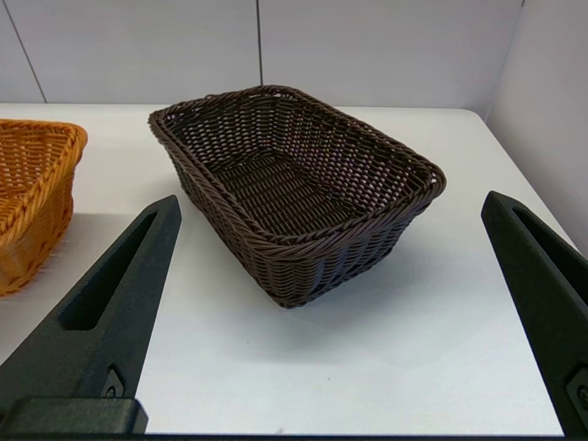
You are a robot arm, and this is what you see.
Question: How much more depth does the surface at [522, 46] have than the surface at [395, 175]? (Unit: centimeters)
Answer: The surface at [522, 46] is farther by 19.2 cm.

Question: How long would a straight line from the surface at [342, 109] to the dark brown basket near [293, 183] be? (Unit: centimeters)
Answer: roughly 26.7 cm

Question: Range to the dark brown basket near [293, 183]? (Unit: centimeters)
Answer: Its depth is about 48.0 cm.

Question: The surface at [196, 89] — depth? (Unit: centimeters)
Answer: Depth: 68.3 cm.

Question: Find the distance between the surface at [522, 46] and the surface at [410, 165]. (Unit: centimeters)
Answer: approx 36.9 cm

Question: Compared with the surface at [54, 354], is the surface at [410, 165] closer to the camera? (Y/N)
Answer: N.

Question: Depth of the surface at [545, 157] from the viewer? (Unit: centimeters)
Answer: About 52.0 cm from the camera.

